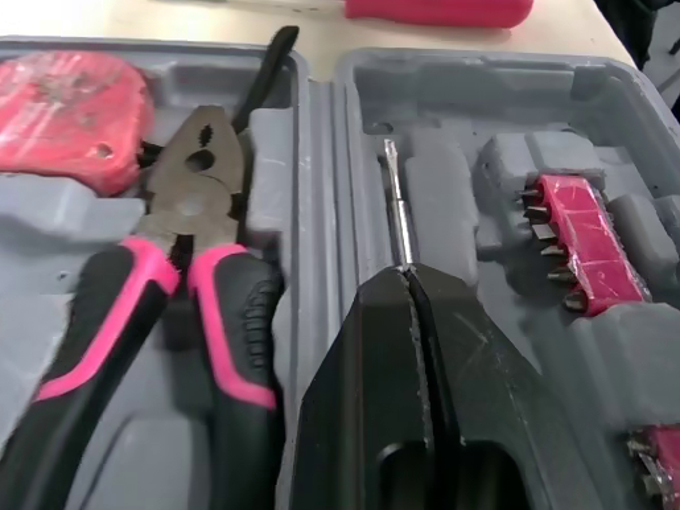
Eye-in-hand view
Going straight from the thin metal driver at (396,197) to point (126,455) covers 0.094 meters.
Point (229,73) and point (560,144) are 0.115 meters apart.
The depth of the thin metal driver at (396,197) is 0.151 meters.
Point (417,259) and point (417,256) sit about 0.001 meters from each other.
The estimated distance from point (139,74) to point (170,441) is 0.120 meters.
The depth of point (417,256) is 0.139 meters.
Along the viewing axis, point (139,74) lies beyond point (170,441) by 0.061 meters.
